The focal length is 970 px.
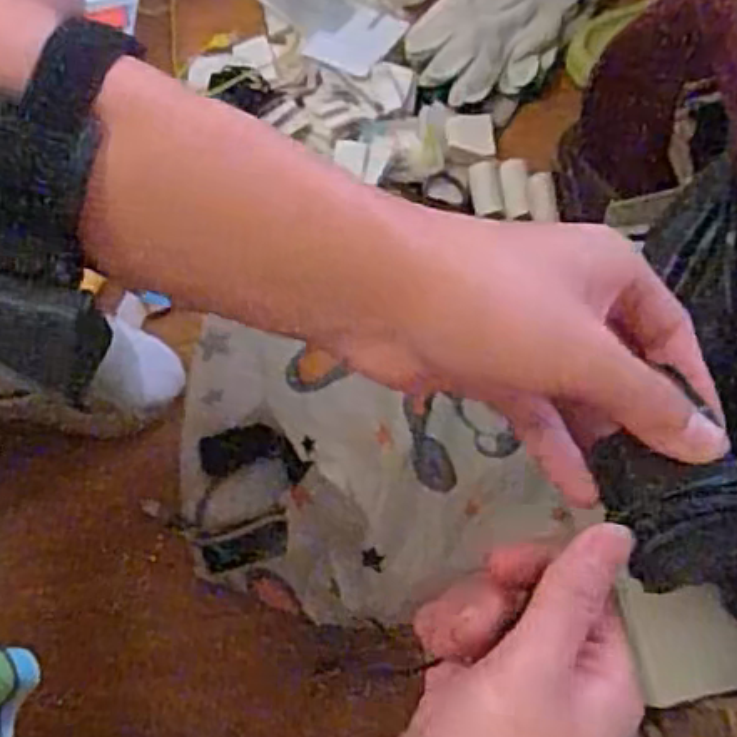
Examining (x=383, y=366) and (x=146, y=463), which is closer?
(x=383, y=366)

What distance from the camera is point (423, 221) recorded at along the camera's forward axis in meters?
0.304

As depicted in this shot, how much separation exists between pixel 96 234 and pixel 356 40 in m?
0.763

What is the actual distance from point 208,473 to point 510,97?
495 mm

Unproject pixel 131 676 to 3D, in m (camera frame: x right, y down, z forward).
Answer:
(-0.211, 0.274, 0.848)

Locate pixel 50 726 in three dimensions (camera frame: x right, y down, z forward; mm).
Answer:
(-275, 310, 821)

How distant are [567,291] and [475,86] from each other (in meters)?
0.740

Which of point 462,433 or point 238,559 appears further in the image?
point 238,559

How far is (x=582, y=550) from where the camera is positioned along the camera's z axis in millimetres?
321

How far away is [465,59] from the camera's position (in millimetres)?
1001

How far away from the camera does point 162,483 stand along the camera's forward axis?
0.887m

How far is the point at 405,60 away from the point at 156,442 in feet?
1.488

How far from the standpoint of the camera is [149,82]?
0.978 feet

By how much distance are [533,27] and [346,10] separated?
0.197 m

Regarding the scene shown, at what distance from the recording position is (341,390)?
2.354 ft

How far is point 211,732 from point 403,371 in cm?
62.1

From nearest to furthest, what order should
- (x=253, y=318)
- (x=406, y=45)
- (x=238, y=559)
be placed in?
(x=253, y=318), (x=238, y=559), (x=406, y=45)

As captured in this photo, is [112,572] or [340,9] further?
[340,9]

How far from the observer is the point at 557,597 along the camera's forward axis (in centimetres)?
30.8

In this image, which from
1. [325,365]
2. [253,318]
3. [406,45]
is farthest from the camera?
[406,45]

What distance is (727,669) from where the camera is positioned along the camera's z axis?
2.190 feet

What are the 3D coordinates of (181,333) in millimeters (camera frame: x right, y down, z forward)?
(-185, -34, 950)

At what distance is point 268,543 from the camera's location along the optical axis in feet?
2.726
